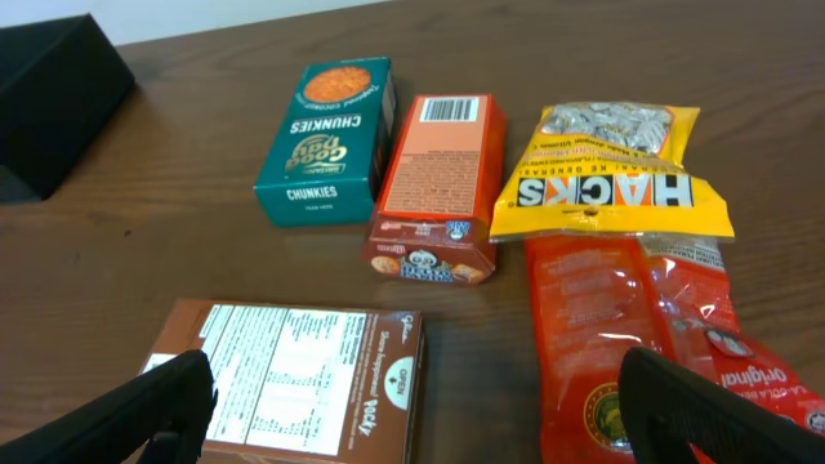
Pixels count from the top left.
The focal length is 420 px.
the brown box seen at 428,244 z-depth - 9.1 in.
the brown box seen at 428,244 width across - 2.7 in.
